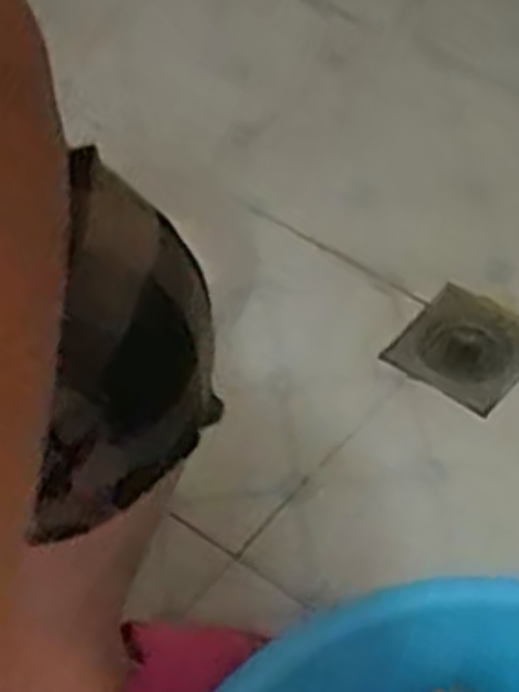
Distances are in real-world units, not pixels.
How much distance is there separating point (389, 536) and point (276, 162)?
1.660 ft

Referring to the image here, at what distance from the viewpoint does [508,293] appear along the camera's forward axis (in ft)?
3.221

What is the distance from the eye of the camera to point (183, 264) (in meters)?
0.421

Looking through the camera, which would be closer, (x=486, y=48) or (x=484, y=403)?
(x=484, y=403)

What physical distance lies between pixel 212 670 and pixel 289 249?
1.476 feet

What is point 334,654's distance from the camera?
676 mm

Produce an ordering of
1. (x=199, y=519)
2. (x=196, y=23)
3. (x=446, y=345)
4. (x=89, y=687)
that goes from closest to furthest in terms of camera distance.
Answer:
(x=89, y=687) → (x=199, y=519) → (x=446, y=345) → (x=196, y=23)

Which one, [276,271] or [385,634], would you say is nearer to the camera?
[385,634]

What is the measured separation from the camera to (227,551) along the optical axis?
0.820 metres

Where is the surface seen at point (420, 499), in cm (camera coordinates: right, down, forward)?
(12.8, 12.2, 88.3)

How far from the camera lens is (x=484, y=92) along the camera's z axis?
3.780 ft

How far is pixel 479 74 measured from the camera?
123.9cm

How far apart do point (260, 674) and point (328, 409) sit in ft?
0.993

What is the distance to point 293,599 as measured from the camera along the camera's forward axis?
794 mm

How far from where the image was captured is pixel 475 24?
4.146ft

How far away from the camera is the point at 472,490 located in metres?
0.866

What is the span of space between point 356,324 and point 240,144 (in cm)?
39.5

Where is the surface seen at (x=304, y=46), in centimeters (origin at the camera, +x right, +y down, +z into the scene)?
(5.0, -31.7, 125.4)

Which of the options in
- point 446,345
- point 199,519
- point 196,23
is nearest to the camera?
point 199,519

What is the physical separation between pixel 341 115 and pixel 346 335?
1.083 ft

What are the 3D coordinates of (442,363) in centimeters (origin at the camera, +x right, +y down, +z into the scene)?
(15.3, 1.5, 93.9)

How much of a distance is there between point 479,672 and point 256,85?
0.816 m

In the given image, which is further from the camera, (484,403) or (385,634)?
(484,403)
